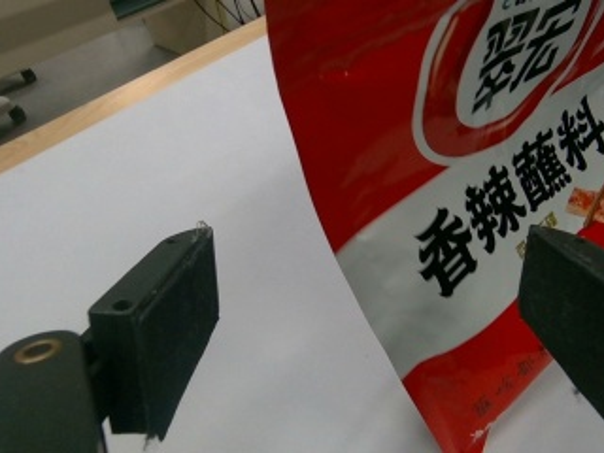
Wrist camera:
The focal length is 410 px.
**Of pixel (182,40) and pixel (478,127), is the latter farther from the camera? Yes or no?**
No.

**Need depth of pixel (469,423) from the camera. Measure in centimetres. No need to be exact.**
15cm.

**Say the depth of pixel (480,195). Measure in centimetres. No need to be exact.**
14cm.

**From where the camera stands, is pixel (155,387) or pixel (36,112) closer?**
Pixel (155,387).

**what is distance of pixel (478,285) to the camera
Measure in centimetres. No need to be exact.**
14cm.

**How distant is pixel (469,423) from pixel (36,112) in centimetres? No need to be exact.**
193cm.

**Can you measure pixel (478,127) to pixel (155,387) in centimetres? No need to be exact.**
12cm.

